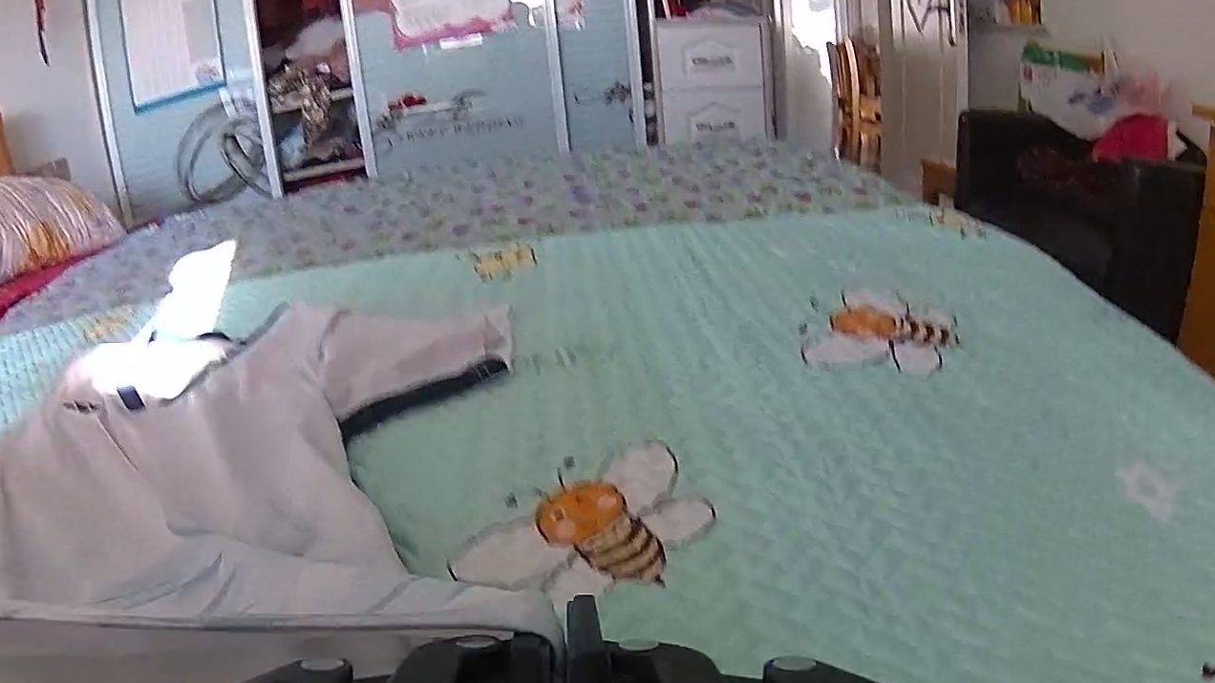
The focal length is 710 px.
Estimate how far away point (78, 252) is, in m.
1.381
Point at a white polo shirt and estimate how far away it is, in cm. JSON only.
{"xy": [182, 476], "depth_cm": 43.7}
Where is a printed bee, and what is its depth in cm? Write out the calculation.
Position in the image: (591, 523)
Opposite edges: (452, 574), (702, 498)
Size in the image = √((702 − 452)² + (574 − 498)²) = 261 px
Actual size ≈ 13.8 cm
Depth = focal length × actual size ÷ size in the image = 710 × 13.8 ÷ 261 = 37.5 cm
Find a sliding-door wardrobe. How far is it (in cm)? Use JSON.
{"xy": [448, 10], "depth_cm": 205.8}
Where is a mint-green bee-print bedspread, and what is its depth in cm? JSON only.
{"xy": [899, 487], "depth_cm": 36.5}
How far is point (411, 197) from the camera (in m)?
1.267
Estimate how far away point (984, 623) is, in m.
0.271
